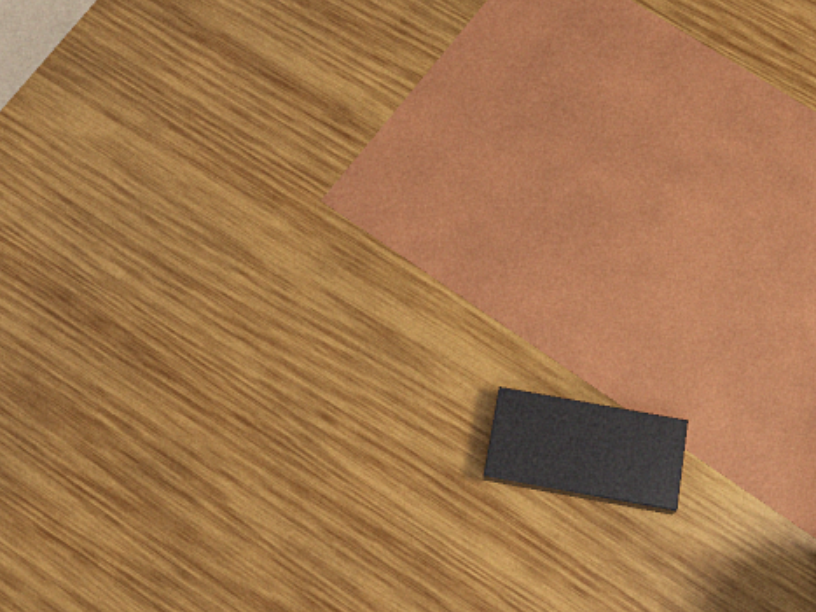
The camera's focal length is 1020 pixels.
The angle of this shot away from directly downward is 20 degrees.
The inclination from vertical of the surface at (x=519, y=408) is 90 degrees.
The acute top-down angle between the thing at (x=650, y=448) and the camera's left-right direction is 11 degrees.
